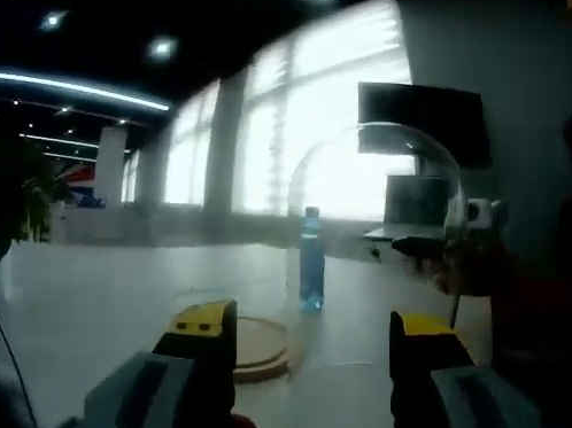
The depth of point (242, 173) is 2.31 m.
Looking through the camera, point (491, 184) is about 0.86 m away.
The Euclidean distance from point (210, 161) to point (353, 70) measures 1.90 m.
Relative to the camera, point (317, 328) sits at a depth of 0.41 m.
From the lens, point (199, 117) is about 3.12 m away.
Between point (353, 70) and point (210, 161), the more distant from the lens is point (210, 161).
